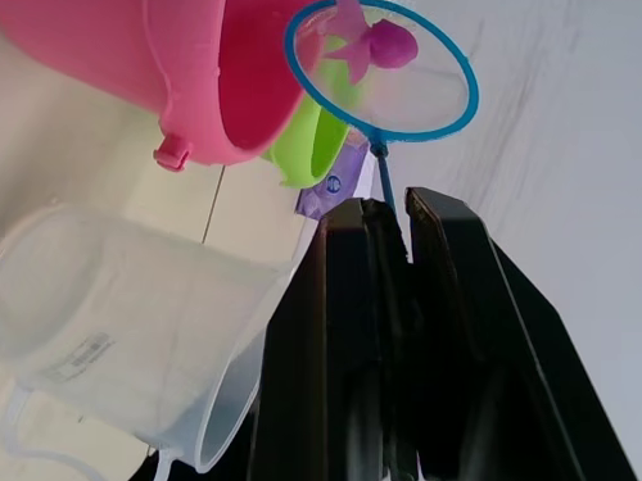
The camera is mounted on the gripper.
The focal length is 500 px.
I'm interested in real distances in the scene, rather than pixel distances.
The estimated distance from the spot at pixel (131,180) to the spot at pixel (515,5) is 600 millimeters.
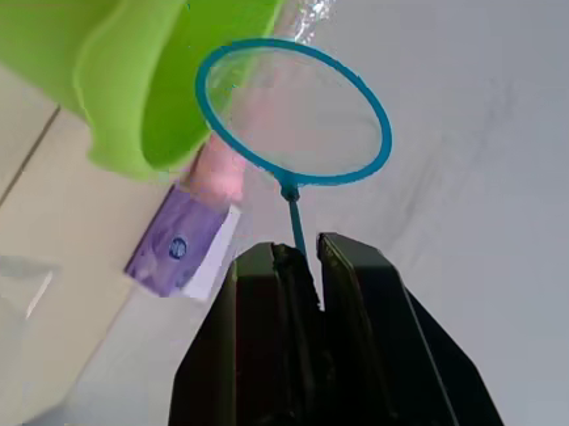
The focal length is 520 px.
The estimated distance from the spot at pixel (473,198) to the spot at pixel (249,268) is 621 millimeters.
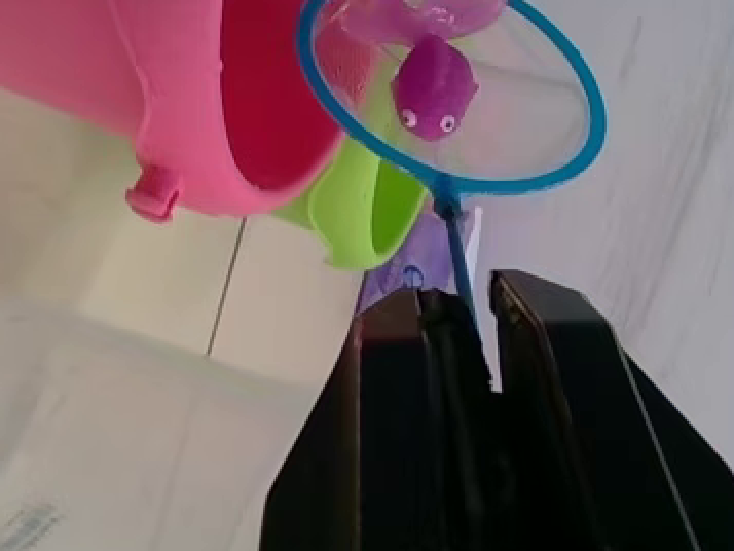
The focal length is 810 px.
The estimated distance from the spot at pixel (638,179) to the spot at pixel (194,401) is 537 millimeters.
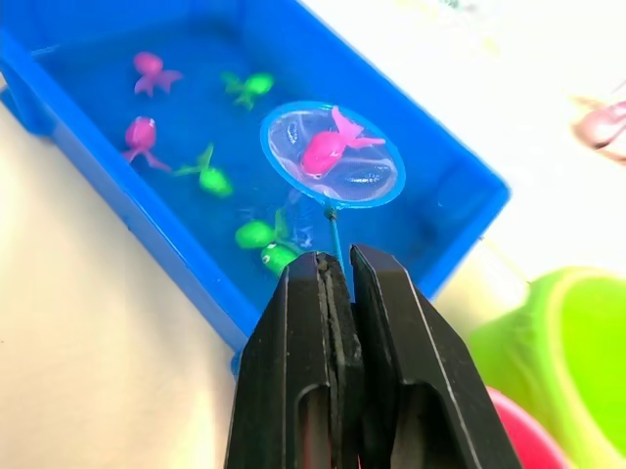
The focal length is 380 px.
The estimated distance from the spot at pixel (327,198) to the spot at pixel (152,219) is 76 millimeters.
